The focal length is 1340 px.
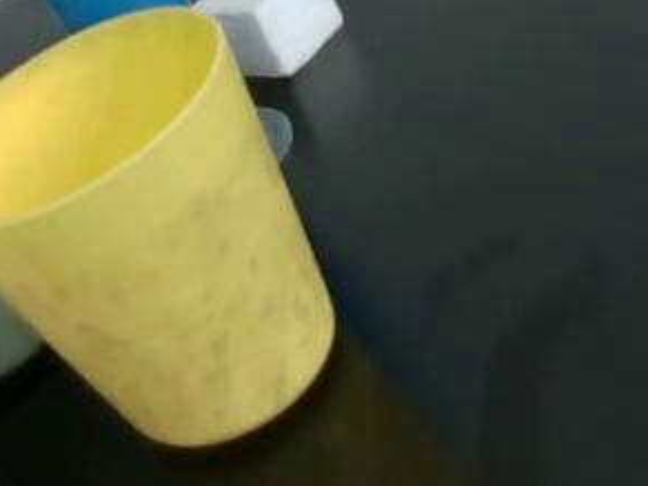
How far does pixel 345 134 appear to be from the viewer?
1.263 feet

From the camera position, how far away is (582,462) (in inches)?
10.33

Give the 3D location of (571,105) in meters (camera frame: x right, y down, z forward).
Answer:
(0.063, -0.035, 0.350)

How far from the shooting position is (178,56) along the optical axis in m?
0.311

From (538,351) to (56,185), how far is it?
0.125 metres

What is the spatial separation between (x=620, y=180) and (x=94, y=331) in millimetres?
127

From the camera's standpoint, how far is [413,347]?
0.306 m

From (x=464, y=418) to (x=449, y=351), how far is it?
0.069 ft

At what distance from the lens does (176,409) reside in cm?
30.2

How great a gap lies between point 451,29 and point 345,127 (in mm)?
47

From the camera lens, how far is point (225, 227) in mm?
279

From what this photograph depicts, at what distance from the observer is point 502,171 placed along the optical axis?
34.0 cm

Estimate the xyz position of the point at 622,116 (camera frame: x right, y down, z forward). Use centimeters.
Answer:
(7.3, -3.1, 33.7)

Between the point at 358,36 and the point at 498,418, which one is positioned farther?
the point at 358,36

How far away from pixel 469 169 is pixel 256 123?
0.252ft

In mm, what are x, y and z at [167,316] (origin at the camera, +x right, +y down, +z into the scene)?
(-33, 16, 281)

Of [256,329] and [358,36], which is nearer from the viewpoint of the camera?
[256,329]

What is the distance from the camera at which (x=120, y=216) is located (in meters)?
0.266

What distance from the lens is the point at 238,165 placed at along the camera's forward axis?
280 mm

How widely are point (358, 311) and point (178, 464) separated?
5.6 cm
